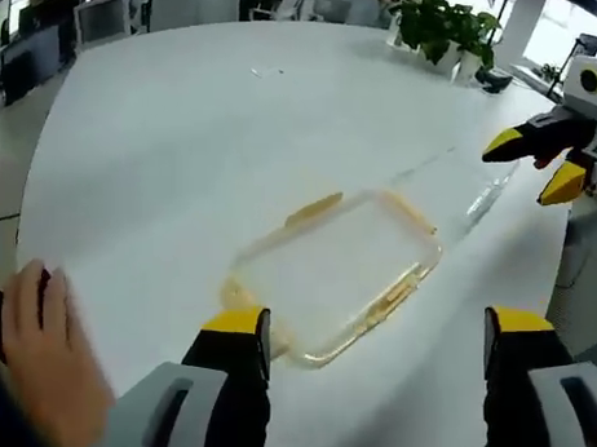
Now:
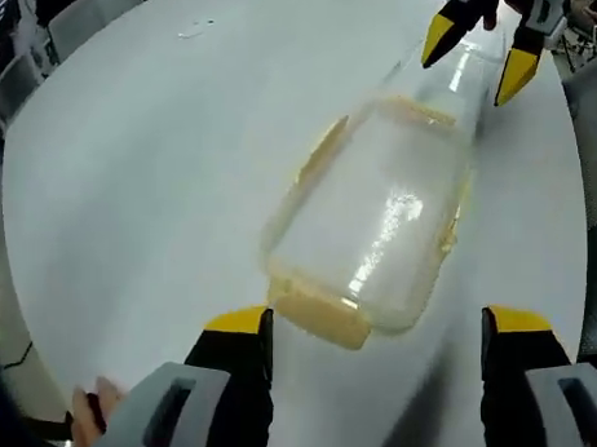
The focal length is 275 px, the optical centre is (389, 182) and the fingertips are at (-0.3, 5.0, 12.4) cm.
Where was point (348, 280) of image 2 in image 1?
[287, 311]
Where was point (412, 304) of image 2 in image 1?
[324, 351]
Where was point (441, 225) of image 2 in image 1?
[381, 305]
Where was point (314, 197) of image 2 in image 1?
[291, 244]
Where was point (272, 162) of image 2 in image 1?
[273, 204]
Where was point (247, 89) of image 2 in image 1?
[283, 141]
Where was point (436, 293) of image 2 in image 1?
[348, 354]
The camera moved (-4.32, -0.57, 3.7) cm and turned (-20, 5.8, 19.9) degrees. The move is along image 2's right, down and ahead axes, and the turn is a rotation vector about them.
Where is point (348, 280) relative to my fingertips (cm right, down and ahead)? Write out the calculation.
Match in image 1: (287, 311)
Lens distortion: too large to triangulate
Depth ≈ 15.7 cm
Right of the camera ≈ -2.5 cm
Down from the camera ≈ 5.9 cm
From the fingertips = (right, down, depth) − fingertips = (-2.5, 5.9, 15.7) − (-0.3, 5.0, 12.4) = (-2.2, 0.9, 3.3) cm
Between the fingers? no
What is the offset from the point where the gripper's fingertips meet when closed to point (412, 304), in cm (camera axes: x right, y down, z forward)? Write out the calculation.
Match in image 1: (324, 351)
Lens distortion: large, but it mostly cancels out here
Corrected for the turn = (324, 351) rotated by (20, -5.8, -19.9) degrees = (345, 256)
Parallax in x = 345 − 412 = -67 px
Pixels from centre = 345 − 389 = -44 px
Depth = (focal length × move right − pixels from centre × move ahead) / parallax = (275 × (-4.32) − (-44) × 3.7) / (-67) = (-1188 − (-162.8)) / (-67) = -1025.2 / (-67) = 15.3 cm
Right of the camera ≈ 1.4 cm
Down from the camera ≈ 7.4 cm
From the fingertips = (right, down, depth) − fingertips = (1.4, 7.4, 15.3) − (-0.3, 5.0, 12.4) = (1.7, 2.4, 2.9) cm
Between the fingers? no
